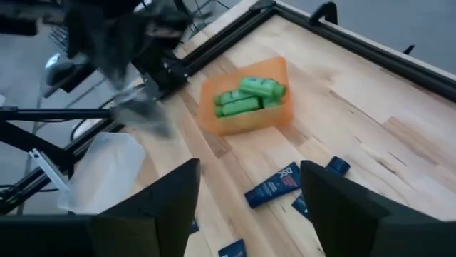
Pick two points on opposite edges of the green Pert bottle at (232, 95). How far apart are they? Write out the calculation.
Physical span ≈ 7.5 cm
Edges: (213, 101), (244, 92)
Apparent span = √((244 - 213)² + (101 - 92)²) = 32 px
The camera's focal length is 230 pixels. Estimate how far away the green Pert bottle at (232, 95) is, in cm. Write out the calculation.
Depth = focal length · physical span / apparent span = 230 · 7.5 / 32 = 53.9 cm
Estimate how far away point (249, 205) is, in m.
0.397
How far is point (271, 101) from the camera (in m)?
0.461
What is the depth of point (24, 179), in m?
0.691
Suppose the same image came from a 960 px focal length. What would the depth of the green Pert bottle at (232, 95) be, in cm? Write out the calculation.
Depth = focal length · physical span / apparent span = 960 · 7.5 / 32 = 225.0 cm
